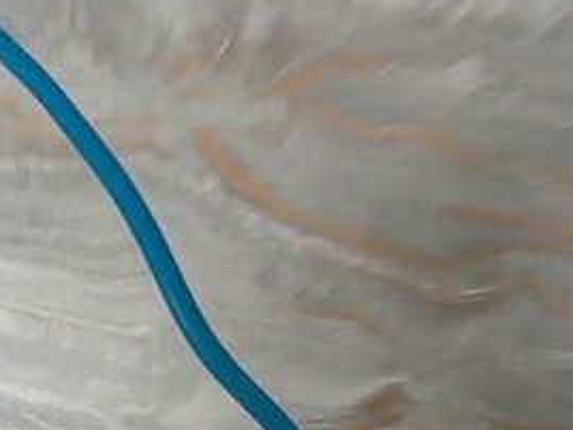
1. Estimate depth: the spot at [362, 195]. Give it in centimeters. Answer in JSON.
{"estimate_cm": 13}
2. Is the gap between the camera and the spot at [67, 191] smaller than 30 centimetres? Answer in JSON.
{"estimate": true}
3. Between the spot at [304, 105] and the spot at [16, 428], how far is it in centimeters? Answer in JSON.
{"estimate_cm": 7}
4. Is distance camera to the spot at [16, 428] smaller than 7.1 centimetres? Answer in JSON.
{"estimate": false}
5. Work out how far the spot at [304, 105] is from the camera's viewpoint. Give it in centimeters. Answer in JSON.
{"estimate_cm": 13}
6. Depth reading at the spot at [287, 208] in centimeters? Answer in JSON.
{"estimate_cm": 13}
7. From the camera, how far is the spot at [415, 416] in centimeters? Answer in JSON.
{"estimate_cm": 12}
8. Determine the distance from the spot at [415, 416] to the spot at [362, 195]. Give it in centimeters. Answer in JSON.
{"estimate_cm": 3}
